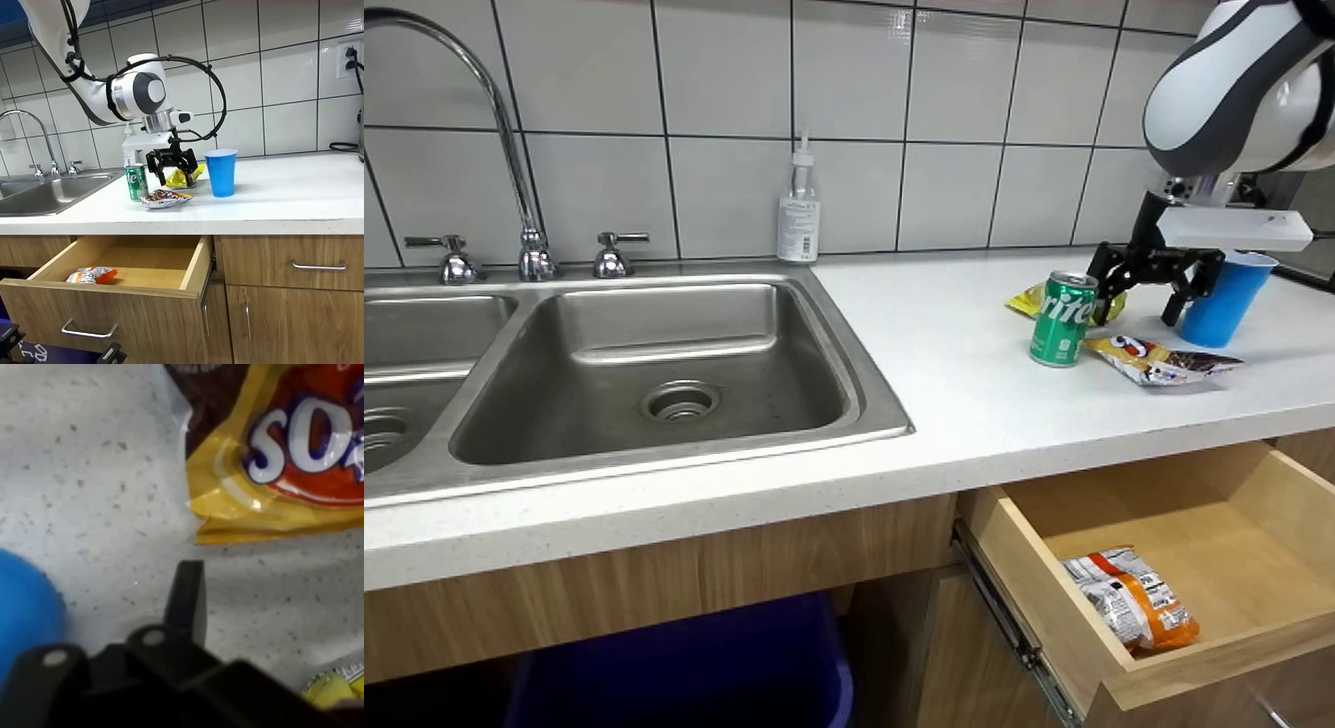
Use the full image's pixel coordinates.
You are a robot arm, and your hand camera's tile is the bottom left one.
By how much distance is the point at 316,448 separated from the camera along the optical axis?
16.0cm

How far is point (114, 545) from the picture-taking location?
0.20 m

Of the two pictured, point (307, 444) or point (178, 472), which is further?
point (178, 472)

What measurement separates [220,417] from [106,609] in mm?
94

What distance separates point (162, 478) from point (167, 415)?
2.1 centimetres

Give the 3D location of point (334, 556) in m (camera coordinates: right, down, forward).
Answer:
(0.054, 0.004, 0.192)

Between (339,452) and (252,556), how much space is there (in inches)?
2.12

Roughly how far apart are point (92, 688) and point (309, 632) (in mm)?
120

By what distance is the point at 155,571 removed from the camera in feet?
0.67

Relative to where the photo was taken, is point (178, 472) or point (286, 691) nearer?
point (286, 691)

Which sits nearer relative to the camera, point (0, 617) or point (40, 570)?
point (0, 617)

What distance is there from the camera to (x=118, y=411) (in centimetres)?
17.3

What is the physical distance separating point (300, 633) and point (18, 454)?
0.12 m

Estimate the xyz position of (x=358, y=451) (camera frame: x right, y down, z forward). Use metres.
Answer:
(0.050, -0.027, 0.153)

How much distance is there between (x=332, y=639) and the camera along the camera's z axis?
0.695 ft

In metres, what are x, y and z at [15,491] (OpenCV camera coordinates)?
(-0.055, -0.018, 0.192)

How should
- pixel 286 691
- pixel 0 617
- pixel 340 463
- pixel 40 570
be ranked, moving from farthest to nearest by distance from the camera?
pixel 40 570 > pixel 0 617 > pixel 340 463 > pixel 286 691

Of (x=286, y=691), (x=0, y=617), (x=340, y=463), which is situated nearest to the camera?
(x=286, y=691)

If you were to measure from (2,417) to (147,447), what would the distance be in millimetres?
45

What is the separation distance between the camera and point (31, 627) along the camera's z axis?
0.19 meters

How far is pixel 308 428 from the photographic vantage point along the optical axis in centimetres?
15.8

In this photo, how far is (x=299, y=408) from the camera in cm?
15.4

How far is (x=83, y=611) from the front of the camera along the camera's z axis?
0.22 m
